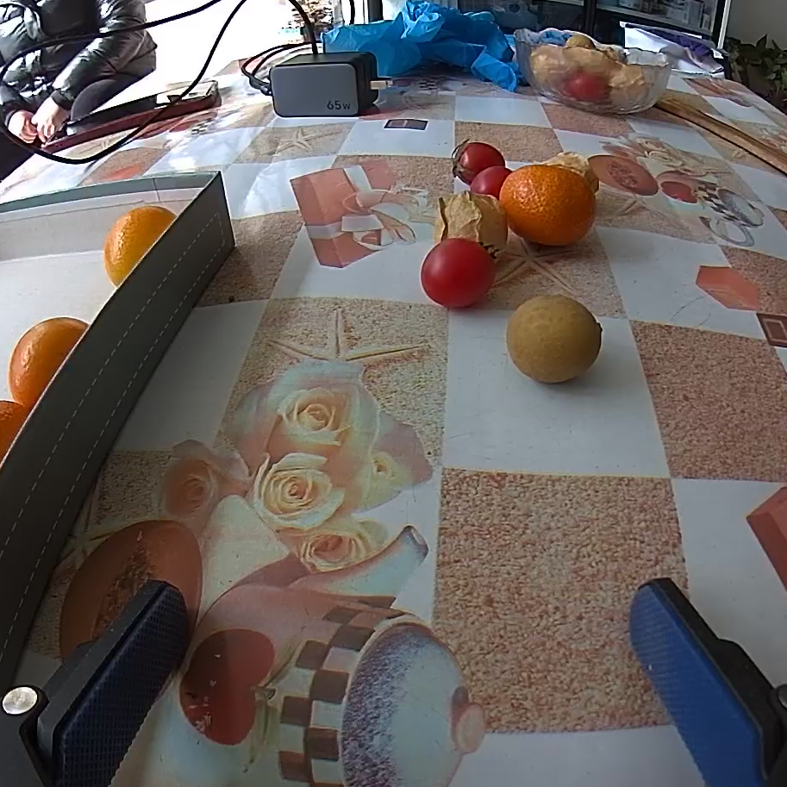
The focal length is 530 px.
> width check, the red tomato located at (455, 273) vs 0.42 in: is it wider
yes
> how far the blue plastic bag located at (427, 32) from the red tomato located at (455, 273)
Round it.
roughly 12 in
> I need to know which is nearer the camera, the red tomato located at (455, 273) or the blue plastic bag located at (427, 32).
the red tomato
